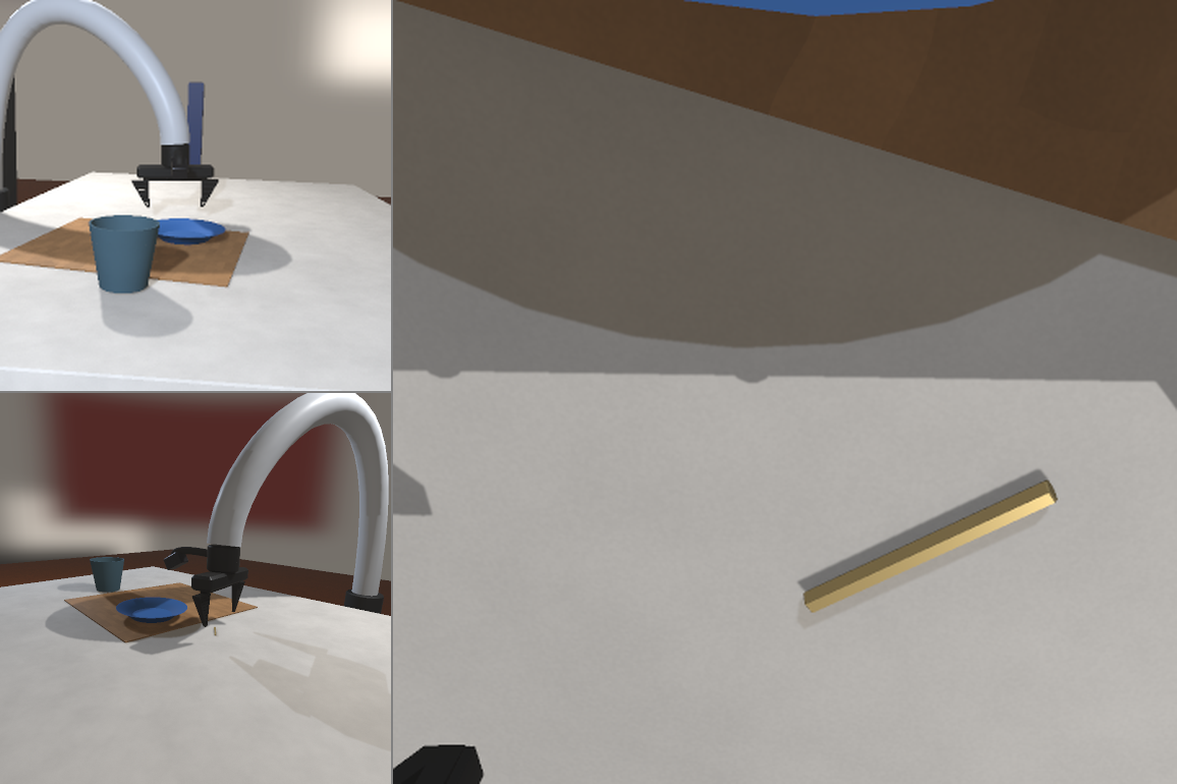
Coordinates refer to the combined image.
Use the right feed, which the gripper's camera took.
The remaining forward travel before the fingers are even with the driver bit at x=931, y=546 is 1.0 in.
